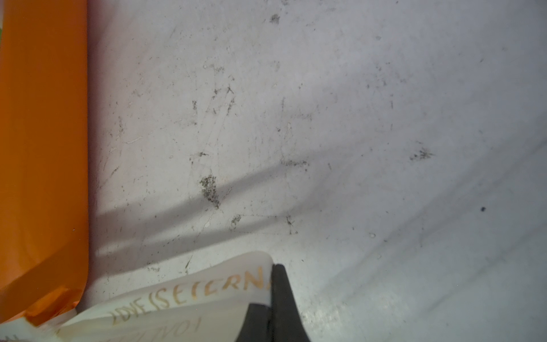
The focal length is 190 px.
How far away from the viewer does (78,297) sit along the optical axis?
177mm

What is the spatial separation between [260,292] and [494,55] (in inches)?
7.34

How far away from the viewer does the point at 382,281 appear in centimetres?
12.5

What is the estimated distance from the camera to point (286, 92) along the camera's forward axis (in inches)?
5.94

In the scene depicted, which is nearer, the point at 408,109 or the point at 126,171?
the point at 408,109

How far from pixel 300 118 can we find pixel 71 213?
0.213 m

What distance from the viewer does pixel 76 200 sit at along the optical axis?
173 mm

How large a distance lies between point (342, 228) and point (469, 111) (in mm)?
105

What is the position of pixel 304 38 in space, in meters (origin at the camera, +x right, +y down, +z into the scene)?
(0.027, -0.093, 0.151)

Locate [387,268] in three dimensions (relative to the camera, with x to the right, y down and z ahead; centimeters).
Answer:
(7.7, 6.3, 12.5)

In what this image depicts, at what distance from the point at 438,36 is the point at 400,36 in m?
0.023

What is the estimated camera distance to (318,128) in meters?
0.143

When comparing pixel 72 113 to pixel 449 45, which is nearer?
pixel 449 45

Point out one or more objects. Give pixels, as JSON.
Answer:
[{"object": "ribbon", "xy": [207, 293]}]

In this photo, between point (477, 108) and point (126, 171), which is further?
point (126, 171)

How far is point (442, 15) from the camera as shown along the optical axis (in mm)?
128

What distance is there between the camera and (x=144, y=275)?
6.72 inches

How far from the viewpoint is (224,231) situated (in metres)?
0.155
